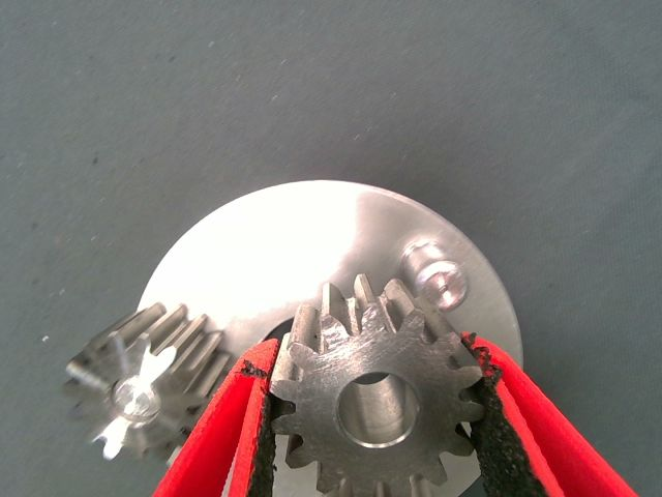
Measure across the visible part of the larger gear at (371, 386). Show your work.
Real span ≈ 3.8 cm
Edges: (272, 386), (471, 386)
Span in the image = 471 - 272 = 199 px
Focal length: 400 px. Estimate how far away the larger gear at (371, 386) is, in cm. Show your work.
Depth = focal length * real span / span in the image = 400 * 3.8 / 199 = 7.6 cm
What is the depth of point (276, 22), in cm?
11.9
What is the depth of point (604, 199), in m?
0.13
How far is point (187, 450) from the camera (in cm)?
6.3
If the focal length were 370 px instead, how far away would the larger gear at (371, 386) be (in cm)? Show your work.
Depth = focal length * real span / span in the image = 370 * 3.8 / 199 = 7.1 cm
